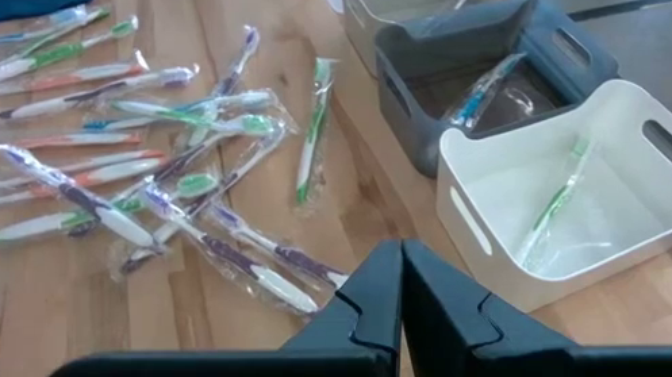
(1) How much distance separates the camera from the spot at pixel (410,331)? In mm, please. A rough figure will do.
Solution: about 92 mm
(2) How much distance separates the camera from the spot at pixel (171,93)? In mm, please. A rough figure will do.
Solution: about 480 mm
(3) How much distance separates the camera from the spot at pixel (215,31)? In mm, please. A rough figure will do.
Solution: about 547 mm
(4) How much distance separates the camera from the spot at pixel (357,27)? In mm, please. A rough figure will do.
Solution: about 474 mm
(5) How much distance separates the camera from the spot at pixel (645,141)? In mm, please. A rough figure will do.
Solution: about 353 mm
